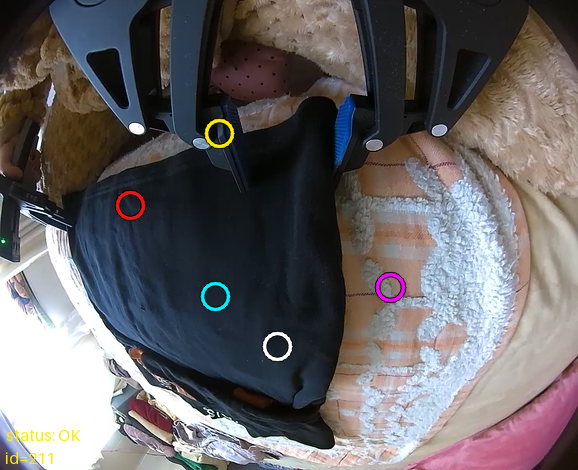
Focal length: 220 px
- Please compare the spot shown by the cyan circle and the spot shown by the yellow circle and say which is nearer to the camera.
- The spot shown by the yellow circle
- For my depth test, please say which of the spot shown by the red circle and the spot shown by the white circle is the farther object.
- The spot shown by the red circle
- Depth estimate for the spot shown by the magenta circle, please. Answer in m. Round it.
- 0.12 m
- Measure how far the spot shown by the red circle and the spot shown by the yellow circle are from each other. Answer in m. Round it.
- 0.15 m
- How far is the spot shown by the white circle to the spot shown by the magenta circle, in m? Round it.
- 0.08 m
